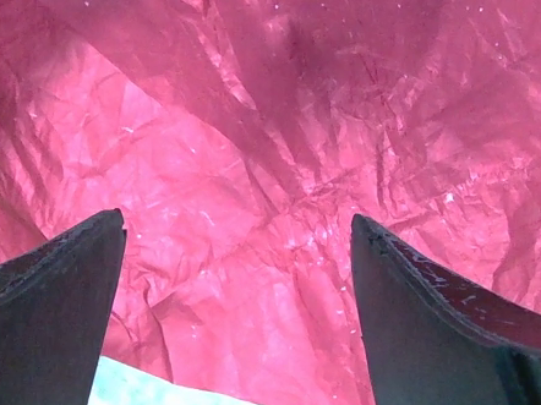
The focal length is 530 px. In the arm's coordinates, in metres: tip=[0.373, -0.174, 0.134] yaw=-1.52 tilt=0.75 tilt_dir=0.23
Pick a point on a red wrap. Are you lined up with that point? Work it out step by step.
Red wrap: at (291, 45)
Going straight down, the gripper lands at: (283, 161)
Gap right in the image ≈ 0.004 m
Gap up in the image ≈ 0.057 m
Image right, in the arm's axes = (cos(yaw), sin(yaw)) = (cos(-1.52), sin(-1.52)) = (0.051, -0.999)
Image up, in the arm's axes = (-sin(yaw), cos(yaw)) = (0.999, 0.051)
Move = gap right × image right + gap up × image up = 0.004 × (0.051, -0.999) + 0.057 × (0.999, 0.051) = (0.057, -0.001) m
Goal = tip + move = (0.373, -0.174) + (0.057, -0.001) = (0.430, -0.175) m
Distance to move = √(0.057² + (-0.001)²) = 0.057 m
Lined up (within 0.02 m)? 0.057 ≥ 0.02, so no
